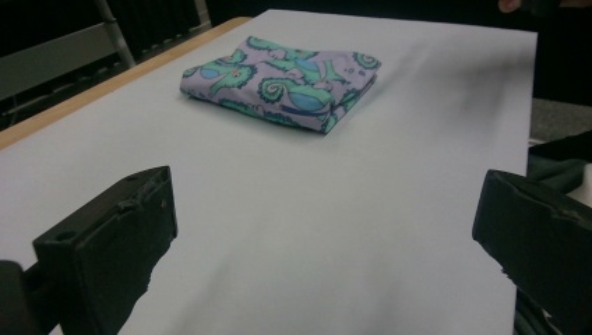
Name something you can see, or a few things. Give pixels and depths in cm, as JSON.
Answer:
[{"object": "cloth", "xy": [279, 81], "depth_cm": 32.2}]

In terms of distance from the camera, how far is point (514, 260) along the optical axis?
0.076 m

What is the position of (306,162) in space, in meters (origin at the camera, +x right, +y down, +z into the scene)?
(0.010, -0.005, 0.284)

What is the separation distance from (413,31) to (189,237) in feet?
1.592

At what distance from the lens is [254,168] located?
0.934 ft

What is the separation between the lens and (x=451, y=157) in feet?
0.901

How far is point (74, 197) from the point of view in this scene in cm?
27.5

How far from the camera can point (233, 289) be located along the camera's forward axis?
0.198 metres

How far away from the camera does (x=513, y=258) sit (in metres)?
0.076

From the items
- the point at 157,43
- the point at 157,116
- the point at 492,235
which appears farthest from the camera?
the point at 157,43

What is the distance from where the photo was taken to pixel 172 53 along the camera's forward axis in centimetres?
58.7

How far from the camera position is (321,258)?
210 millimetres

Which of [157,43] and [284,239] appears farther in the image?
[157,43]

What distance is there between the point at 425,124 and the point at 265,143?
16.6 cm

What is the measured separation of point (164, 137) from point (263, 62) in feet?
0.469

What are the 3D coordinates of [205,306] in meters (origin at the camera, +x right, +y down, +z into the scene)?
(-0.057, 0.088, 0.191)

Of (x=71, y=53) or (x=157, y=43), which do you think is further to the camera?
(x=157, y=43)

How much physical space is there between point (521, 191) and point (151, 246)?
0.306ft
